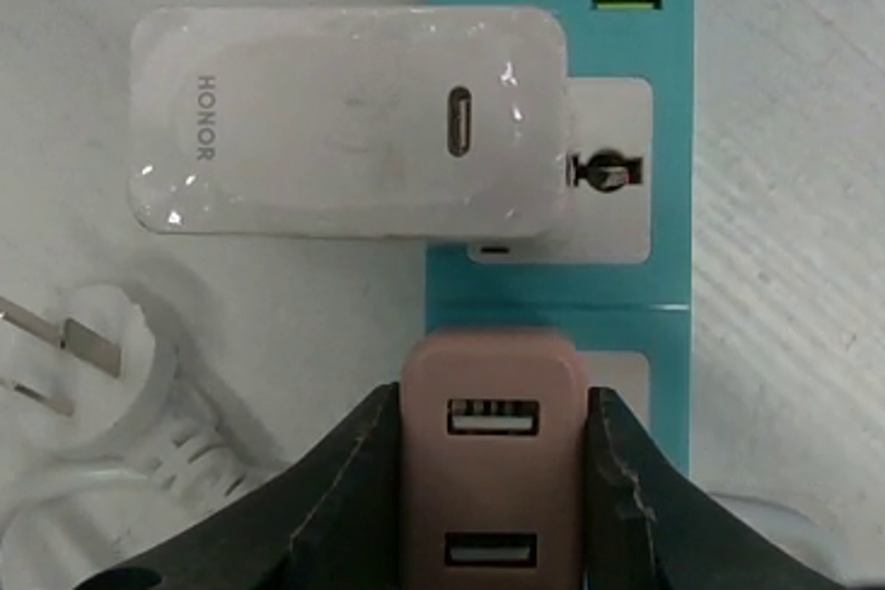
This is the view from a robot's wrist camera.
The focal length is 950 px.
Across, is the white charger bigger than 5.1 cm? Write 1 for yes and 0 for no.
0
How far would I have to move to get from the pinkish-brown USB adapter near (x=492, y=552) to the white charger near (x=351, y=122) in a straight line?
6.0 cm
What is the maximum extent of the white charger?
5.4 cm
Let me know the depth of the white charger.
11.3 cm
